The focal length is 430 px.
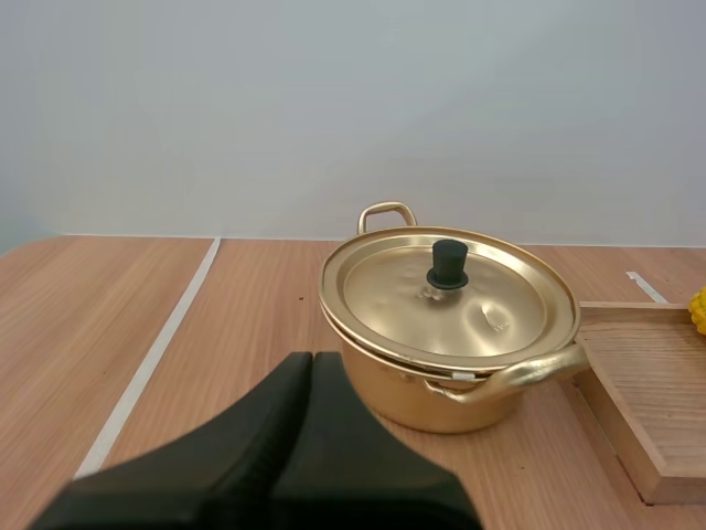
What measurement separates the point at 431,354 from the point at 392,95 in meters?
0.286

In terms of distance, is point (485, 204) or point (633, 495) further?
point (485, 204)

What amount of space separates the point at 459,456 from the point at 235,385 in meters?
0.158

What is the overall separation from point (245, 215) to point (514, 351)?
344 millimetres

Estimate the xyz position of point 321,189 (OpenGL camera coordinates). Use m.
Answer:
(-0.043, 0.081, -0.468)

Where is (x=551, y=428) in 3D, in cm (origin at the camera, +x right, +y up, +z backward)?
(12.4, -10.8, -27.7)

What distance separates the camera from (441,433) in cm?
26.7

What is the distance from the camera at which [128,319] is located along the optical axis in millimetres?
363

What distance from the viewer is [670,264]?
0.471 metres

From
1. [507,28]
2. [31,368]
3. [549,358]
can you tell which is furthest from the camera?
[507,28]

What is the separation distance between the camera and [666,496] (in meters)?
0.232

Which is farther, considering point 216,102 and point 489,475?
point 216,102

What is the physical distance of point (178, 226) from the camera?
49.1 cm

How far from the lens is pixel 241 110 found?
42.4 centimetres

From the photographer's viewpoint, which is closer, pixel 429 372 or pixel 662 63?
pixel 429 372

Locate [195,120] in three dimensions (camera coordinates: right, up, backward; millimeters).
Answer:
(-166, 144, -429)

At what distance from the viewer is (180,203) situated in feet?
1.560

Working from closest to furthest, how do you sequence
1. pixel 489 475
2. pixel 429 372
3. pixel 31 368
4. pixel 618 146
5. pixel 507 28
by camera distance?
pixel 429 372 < pixel 489 475 < pixel 31 368 < pixel 507 28 < pixel 618 146

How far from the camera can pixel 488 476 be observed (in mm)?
248

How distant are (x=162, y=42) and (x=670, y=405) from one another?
502 millimetres

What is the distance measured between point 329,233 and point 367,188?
70 mm

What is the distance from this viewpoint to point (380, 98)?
41.9 cm

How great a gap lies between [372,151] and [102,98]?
0.271m
